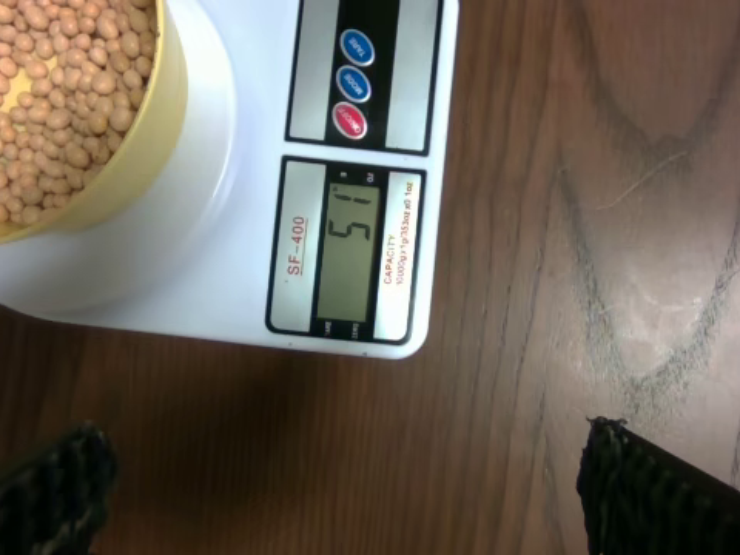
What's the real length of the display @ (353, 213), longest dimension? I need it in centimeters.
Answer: 5.2 cm.
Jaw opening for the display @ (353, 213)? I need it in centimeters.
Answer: 2.0 cm.
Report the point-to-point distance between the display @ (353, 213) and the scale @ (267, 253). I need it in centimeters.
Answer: 3.7 cm.
